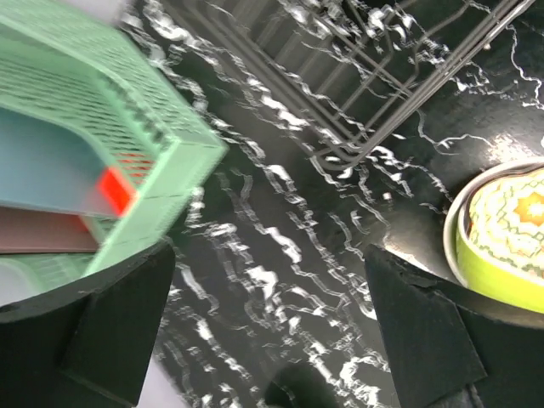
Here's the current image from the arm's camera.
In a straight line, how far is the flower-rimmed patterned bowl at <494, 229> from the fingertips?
21.6 cm
